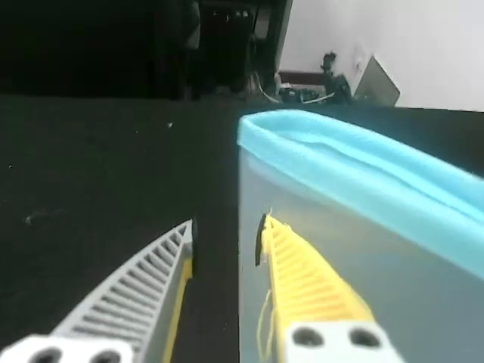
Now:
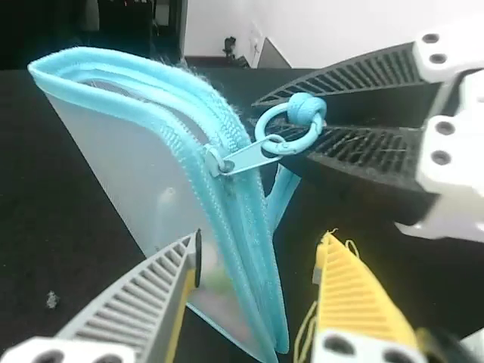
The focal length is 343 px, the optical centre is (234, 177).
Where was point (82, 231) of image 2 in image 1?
hidden
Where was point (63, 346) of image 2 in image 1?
on the gripper
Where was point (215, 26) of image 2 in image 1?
[316, 42]
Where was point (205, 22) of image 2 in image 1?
[305, 37]
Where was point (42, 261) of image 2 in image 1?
hidden
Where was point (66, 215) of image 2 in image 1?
hidden
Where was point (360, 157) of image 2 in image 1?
out of view
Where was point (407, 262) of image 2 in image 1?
out of view
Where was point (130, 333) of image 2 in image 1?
on the gripper
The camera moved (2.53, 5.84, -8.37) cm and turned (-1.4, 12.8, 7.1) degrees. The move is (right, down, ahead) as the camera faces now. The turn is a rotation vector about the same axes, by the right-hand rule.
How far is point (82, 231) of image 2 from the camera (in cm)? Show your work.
Same point in image 1: hidden, so can't triangulate
Estimated depth ≈ 34.6 cm
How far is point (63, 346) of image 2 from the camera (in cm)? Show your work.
Same point in image 1: it moves with the camera, so can't triangulate
Estimated depth ≈ 7.5 cm
